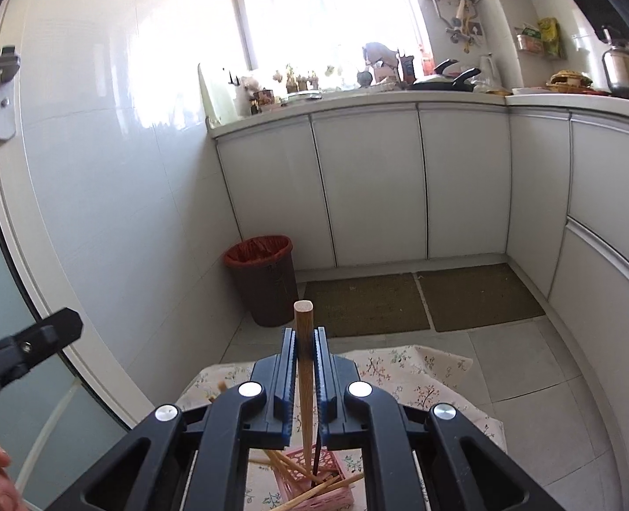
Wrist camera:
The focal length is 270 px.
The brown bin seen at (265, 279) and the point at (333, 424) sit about 0.88 m from each other.
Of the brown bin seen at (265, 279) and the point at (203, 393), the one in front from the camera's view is the point at (203, 393).
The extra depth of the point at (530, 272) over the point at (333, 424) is 0.76 m.
